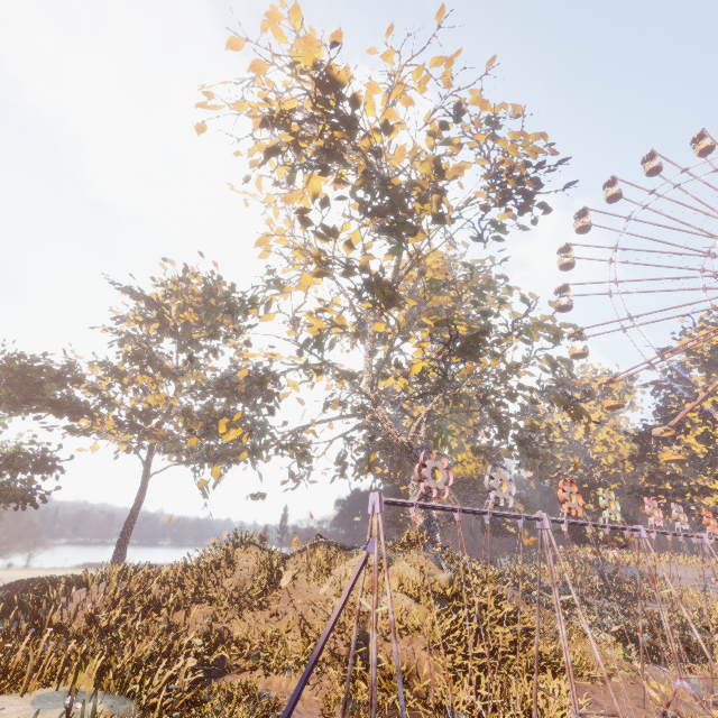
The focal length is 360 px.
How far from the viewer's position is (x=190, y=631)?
1608cm

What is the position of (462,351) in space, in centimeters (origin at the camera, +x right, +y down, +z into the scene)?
(587, -41, 2030)

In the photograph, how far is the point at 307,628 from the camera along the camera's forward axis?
16.1m

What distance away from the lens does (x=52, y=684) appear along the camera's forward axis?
10.7 metres

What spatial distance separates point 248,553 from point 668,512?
4366 centimetres

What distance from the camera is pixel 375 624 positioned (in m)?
6.69

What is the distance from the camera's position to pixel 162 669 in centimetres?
1210

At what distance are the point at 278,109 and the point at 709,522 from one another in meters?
27.1

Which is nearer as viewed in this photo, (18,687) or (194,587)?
(18,687)

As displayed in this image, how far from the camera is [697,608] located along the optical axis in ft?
106

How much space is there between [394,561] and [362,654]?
20.6 feet

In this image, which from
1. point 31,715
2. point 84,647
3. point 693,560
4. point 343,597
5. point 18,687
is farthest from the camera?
point 693,560

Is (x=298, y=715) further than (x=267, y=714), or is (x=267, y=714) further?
(x=298, y=715)

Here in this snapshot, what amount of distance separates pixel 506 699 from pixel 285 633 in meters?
8.98

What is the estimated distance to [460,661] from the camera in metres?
13.2

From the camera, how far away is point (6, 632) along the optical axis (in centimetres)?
1463

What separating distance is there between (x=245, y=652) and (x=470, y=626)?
381 inches

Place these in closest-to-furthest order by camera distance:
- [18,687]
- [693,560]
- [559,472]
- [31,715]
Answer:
[31,715], [18,687], [693,560], [559,472]

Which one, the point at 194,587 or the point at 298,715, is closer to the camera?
the point at 298,715

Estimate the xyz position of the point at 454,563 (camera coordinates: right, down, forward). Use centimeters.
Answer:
(588, 1255, 2200)

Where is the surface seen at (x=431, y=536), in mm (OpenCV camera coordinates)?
(5244, 12886, 26016)

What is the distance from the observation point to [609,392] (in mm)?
69562

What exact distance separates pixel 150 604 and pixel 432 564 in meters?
14.3
